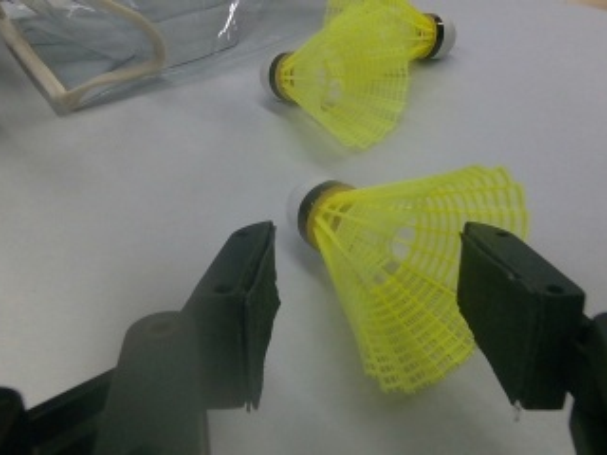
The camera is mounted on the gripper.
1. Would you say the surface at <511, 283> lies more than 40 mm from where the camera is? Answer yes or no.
yes
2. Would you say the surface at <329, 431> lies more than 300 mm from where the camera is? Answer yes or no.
no
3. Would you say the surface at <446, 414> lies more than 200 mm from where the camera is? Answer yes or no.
no
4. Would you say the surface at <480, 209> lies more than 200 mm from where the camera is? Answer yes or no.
no
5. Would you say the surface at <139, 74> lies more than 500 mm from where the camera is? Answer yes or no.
no
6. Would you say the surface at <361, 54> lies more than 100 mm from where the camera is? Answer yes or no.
yes
